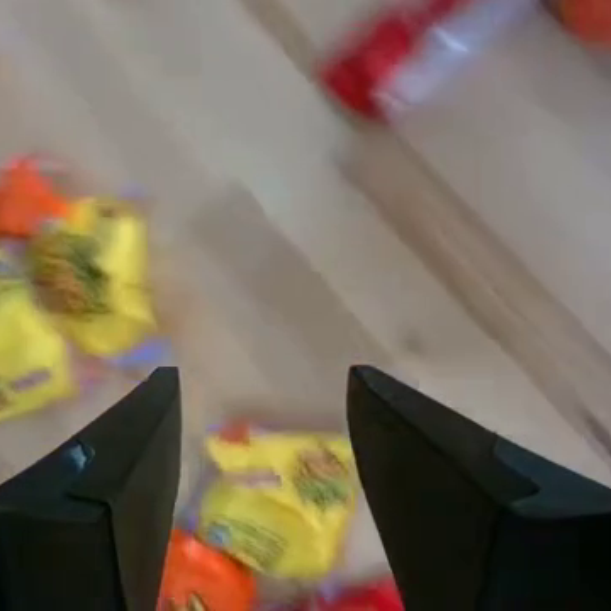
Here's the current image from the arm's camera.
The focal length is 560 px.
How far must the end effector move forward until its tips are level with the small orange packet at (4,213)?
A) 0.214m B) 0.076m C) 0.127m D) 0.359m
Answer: C
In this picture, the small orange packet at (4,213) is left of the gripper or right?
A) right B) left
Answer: B
